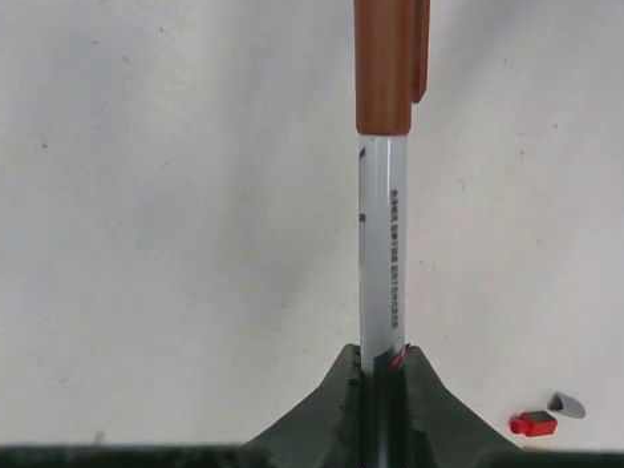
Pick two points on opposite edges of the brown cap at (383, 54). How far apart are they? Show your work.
True span: about 1.4 cm
Opposite edges: (356, 54), (426, 54)
Apparent span = 426 - 356 = 70 px
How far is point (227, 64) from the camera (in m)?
0.18
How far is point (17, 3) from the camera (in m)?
0.15
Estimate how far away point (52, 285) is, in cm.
18.0
